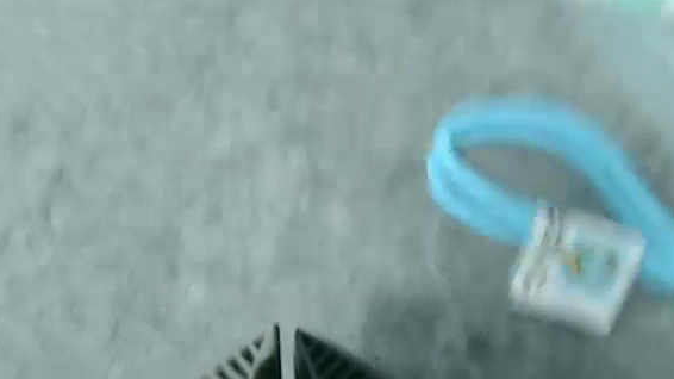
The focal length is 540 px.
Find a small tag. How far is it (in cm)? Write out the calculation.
Position in the image: (576, 269)
Edge pixels: (560, 320), (593, 215)
Apparent size = sqrt((593 - 560)^2 + (320 - 215)^2) = 110 px
Physical size ≈ 3.5 cm
Distance = focal length * physical size / apparent size = 540 * 3.5 / 110 = 17.2 cm
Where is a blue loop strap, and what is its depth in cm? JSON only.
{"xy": [531, 123], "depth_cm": 17.8}
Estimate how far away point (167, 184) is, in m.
0.226
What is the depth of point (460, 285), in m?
0.169
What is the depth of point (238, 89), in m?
0.236
